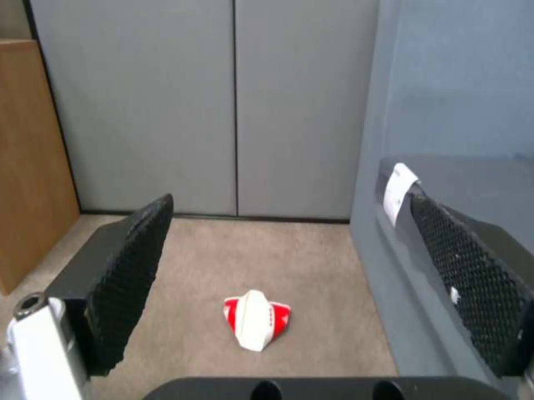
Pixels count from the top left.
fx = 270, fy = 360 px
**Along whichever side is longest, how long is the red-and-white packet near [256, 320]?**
14.5 cm

